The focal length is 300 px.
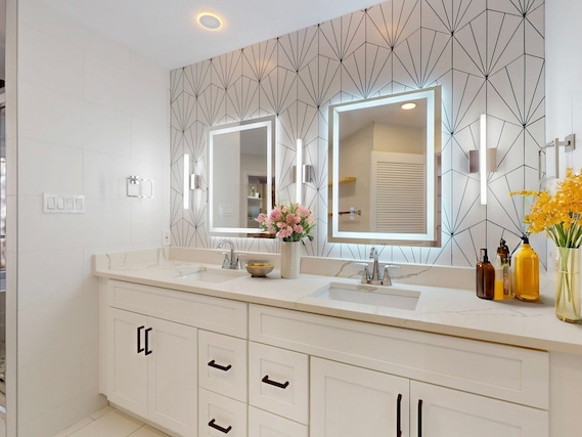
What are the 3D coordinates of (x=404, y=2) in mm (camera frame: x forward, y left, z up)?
(1620, -602, 1145)

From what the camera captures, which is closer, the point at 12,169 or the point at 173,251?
the point at 12,169

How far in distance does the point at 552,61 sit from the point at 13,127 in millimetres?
2541

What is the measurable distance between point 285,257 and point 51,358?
56.3 inches

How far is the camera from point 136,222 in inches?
85.0

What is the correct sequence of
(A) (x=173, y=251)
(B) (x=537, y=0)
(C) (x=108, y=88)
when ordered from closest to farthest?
(B) (x=537, y=0)
(C) (x=108, y=88)
(A) (x=173, y=251)

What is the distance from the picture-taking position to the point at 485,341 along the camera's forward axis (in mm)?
945

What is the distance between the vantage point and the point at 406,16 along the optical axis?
1.62 metres

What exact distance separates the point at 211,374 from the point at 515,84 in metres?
1.96

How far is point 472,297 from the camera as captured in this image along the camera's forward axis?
51.9 inches

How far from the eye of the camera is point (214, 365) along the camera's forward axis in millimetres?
1428

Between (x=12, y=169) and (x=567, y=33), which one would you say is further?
(x=12, y=169)

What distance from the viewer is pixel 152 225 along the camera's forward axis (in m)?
2.28

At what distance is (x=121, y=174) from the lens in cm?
206

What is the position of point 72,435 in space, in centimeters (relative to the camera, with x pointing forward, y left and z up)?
(171, 123, -122)

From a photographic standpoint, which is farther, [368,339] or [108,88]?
[108,88]

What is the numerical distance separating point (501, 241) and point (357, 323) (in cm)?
73

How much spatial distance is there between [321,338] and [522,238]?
932 millimetres

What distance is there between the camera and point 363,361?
1112 mm

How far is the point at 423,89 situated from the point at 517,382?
1.33 metres

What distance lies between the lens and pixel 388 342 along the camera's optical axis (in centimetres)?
108

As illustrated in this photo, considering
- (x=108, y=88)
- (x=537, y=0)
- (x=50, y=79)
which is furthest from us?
(x=108, y=88)

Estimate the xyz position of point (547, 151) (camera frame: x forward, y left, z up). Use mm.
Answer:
(1343, -1128, 292)
